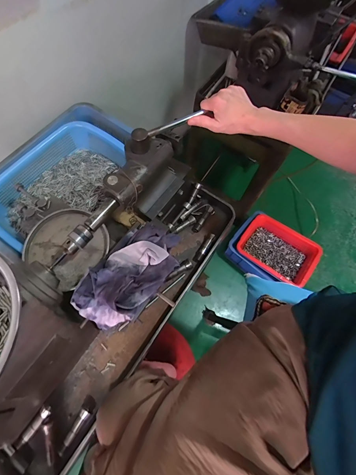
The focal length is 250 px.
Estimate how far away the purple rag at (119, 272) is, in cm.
38.4
